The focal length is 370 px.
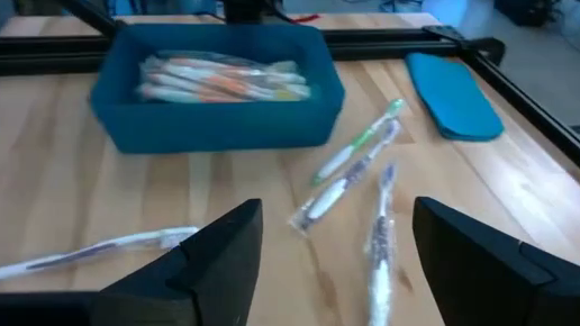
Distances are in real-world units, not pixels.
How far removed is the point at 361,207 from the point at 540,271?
29.9 centimetres

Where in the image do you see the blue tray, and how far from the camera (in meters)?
(218, 79), 0.435 meters

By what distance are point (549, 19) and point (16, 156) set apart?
11.747 feet

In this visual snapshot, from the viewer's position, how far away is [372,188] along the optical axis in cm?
37.8

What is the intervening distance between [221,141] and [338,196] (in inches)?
5.37

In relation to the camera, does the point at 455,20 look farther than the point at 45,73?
Yes

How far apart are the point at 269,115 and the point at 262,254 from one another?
5.47 inches

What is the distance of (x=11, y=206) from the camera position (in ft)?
1.115

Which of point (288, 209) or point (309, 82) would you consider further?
point (309, 82)

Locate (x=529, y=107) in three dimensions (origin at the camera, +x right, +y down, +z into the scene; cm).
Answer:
(33.1, -7.6, 48.2)

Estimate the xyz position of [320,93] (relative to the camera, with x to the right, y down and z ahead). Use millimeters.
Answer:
(36, -80, 422)

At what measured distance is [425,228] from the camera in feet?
0.316

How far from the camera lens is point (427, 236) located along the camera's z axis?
0.096 meters

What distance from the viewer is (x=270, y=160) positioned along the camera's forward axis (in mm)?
400

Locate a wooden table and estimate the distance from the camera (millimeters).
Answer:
(342, 245), 326 millimeters

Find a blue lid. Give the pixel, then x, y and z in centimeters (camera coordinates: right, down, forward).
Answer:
(455, 97), at (23.3, -9.2, 49.9)

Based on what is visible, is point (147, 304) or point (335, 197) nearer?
point (147, 304)

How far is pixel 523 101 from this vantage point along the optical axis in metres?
0.493

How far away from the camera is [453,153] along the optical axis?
1.388ft

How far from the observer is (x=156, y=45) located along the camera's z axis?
48.1 cm
